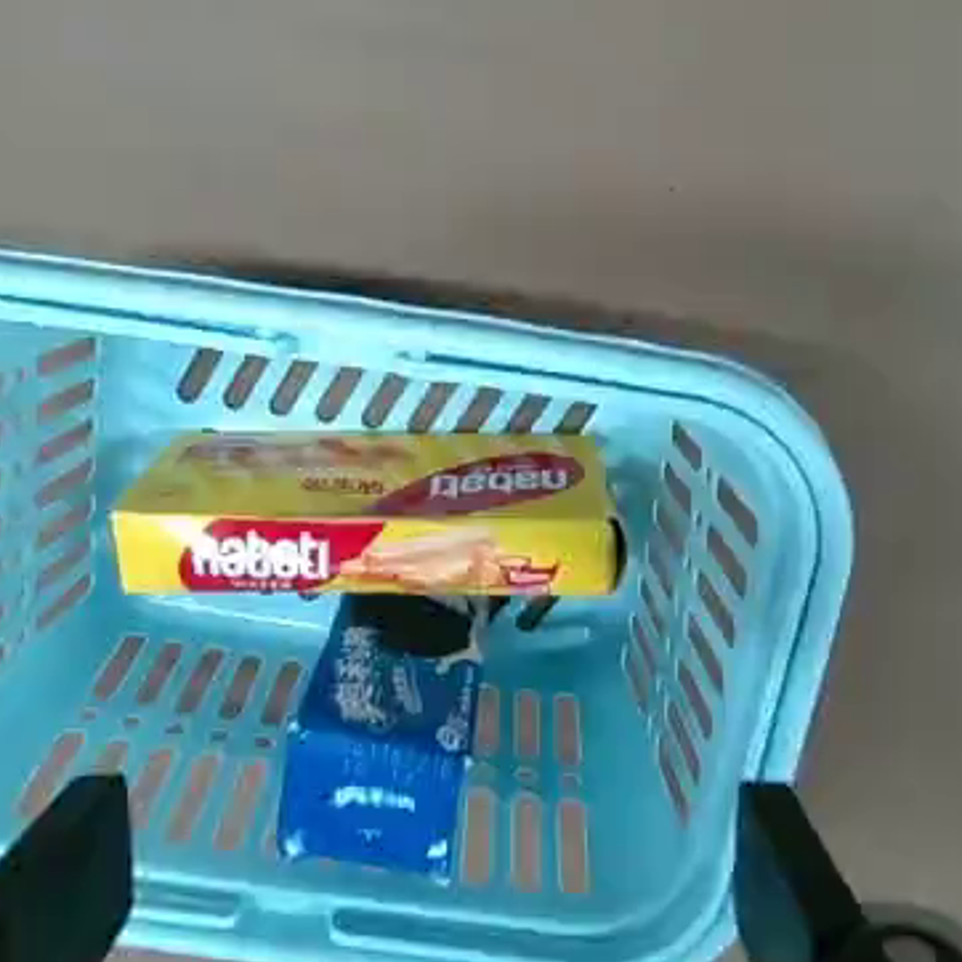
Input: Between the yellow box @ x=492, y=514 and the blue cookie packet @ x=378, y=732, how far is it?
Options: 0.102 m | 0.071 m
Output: 0.102 m
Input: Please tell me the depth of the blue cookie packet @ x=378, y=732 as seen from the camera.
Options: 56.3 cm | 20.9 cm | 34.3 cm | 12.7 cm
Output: 34.3 cm
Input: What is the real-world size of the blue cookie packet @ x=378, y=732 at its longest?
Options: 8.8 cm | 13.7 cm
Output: 8.8 cm
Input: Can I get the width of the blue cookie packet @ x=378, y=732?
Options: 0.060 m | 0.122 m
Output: 0.060 m
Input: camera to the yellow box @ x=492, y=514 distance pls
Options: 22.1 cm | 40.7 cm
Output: 40.7 cm
